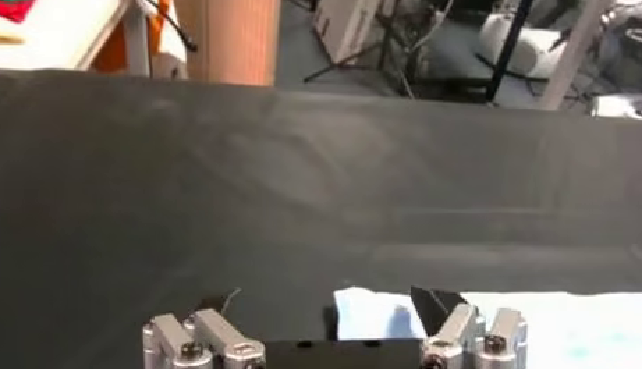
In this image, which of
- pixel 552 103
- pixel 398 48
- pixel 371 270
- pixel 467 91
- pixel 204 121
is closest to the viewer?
pixel 371 270

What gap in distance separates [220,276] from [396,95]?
2156 millimetres

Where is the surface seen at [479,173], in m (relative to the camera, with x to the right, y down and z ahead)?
(0.122, -0.009, 0.355)

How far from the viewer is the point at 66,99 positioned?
1.154ft

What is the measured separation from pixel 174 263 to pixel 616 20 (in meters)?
2.049

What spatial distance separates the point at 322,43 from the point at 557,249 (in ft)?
8.676

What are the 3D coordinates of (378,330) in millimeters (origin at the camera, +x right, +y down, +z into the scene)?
(31, 79, 246)

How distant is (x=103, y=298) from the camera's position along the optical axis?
8.62 inches

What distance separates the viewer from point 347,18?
2403 mm

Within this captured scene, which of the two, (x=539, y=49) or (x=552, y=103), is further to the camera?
(x=539, y=49)

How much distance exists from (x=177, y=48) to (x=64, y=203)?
0.774m

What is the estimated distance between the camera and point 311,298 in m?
0.238

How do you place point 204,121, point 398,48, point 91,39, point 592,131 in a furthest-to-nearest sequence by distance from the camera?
point 398,48 > point 91,39 > point 592,131 > point 204,121

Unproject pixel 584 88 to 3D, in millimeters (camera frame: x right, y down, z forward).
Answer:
(1604, -586, 2813)

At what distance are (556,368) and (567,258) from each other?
9.2 centimetres

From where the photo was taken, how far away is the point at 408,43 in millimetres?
2130

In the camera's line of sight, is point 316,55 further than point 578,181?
Yes

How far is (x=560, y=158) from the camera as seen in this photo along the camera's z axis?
391 millimetres

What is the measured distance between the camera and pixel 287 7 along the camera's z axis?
3.244 m

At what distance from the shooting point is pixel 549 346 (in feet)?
0.764

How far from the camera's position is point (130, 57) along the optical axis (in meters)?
0.900

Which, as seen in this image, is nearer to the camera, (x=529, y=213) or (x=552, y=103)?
(x=529, y=213)

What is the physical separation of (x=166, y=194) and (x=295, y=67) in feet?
7.402
